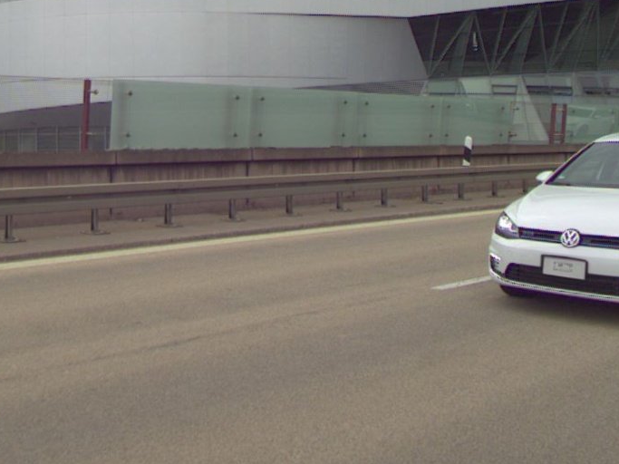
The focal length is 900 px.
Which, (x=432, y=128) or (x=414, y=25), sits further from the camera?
(x=414, y=25)

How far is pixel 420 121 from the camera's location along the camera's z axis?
19.2 metres

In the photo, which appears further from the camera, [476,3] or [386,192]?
[476,3]

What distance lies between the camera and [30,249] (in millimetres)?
9793

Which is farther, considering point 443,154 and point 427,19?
point 427,19

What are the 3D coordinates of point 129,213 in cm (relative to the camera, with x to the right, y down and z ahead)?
(-267, -24, 1326)

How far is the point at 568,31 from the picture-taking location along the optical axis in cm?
7605

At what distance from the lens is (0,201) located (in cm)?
1004

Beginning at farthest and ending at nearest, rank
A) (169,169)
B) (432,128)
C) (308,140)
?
(432,128)
(308,140)
(169,169)

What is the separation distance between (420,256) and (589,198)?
10.1 ft

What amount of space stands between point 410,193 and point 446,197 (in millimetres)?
897

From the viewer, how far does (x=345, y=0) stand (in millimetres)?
64522

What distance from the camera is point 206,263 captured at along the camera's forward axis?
9.66 metres

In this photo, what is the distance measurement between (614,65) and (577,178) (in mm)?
77516

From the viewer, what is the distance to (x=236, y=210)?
14327 millimetres

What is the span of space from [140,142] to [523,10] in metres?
64.0

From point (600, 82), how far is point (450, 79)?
15211 millimetres

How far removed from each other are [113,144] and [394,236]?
4.18 m

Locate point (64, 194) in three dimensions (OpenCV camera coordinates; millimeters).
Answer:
(-2987, -409, 10780)

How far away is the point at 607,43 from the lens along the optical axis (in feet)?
261

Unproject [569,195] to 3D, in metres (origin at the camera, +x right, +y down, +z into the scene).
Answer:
(2.11, -0.32, 8.11)

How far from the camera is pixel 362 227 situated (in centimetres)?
1356

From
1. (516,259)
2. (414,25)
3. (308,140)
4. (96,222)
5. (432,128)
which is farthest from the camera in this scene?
(414,25)
